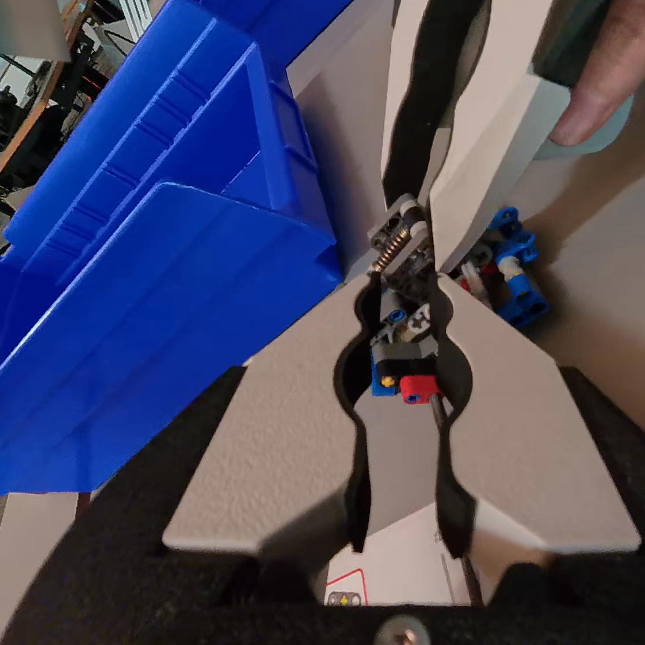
Between point (429, 541) and point (575, 409), the more distant from the lens is point (429, 541).
In the real scene, point (392, 639) and point (446, 518) are separated by three centimetres, point to point.
The camera depth at point (446, 518) is eight centimetres.
Point (450, 487) appears at a camera distance of seven centimetres.
The estimated depth of point (13, 151) from the camera is two hundred seventy-three centimetres.
